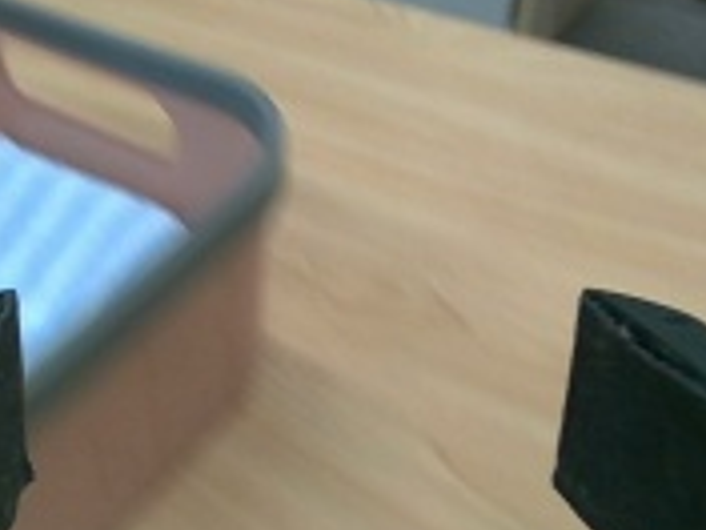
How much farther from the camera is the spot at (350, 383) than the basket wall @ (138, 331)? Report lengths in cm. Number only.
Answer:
9.0
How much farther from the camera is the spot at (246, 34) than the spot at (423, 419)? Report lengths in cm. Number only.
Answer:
17.2
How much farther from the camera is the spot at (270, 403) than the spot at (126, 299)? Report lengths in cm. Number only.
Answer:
9.1
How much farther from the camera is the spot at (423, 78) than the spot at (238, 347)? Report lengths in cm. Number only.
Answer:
16.5
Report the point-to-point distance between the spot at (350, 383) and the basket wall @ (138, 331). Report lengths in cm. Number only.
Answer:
10.3
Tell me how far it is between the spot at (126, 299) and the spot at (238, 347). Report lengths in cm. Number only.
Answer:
7.2
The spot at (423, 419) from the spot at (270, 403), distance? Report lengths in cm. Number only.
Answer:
4.6
